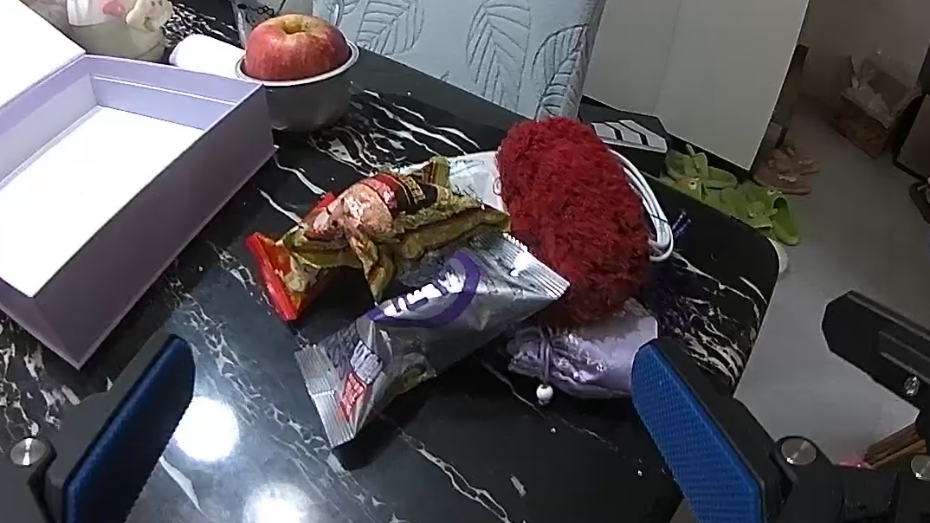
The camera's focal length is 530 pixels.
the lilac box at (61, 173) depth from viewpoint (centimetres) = 37.2
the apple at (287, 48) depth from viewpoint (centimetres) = 36.7
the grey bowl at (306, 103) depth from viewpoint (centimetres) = 38.7
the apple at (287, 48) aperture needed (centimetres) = 7.8
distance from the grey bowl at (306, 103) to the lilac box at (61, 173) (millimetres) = 217
